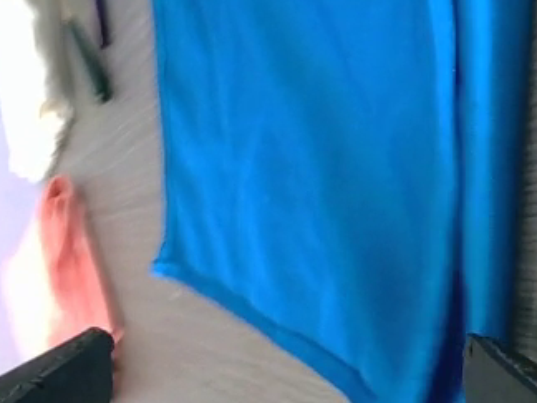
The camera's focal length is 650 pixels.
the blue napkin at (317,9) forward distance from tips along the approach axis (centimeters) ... 11.4
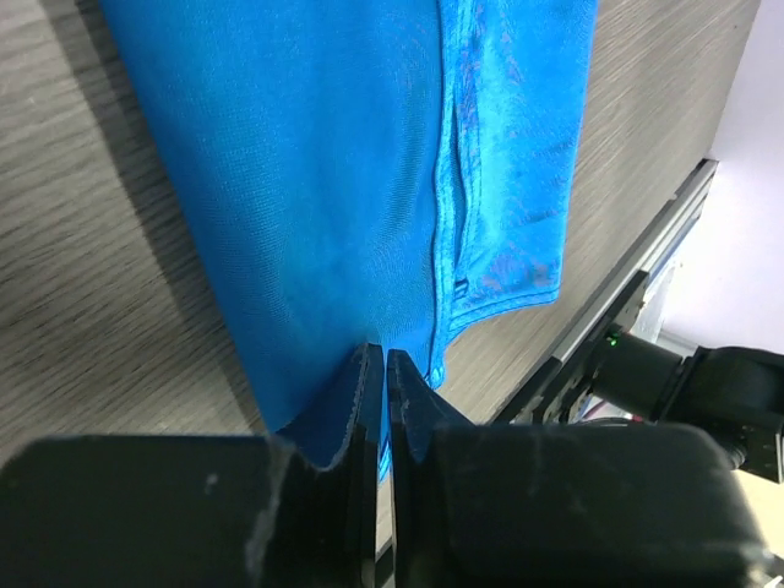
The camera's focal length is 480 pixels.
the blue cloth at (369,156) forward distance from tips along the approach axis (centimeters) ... 2.5
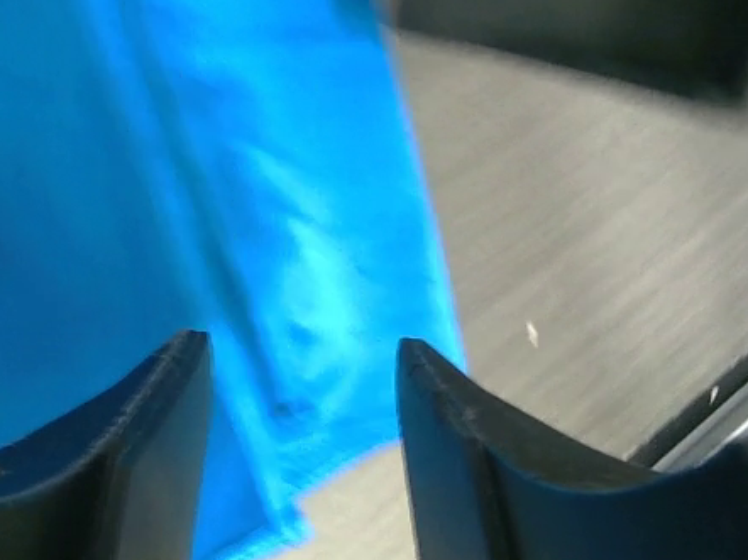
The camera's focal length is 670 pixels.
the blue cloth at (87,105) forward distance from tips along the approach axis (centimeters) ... 5.1
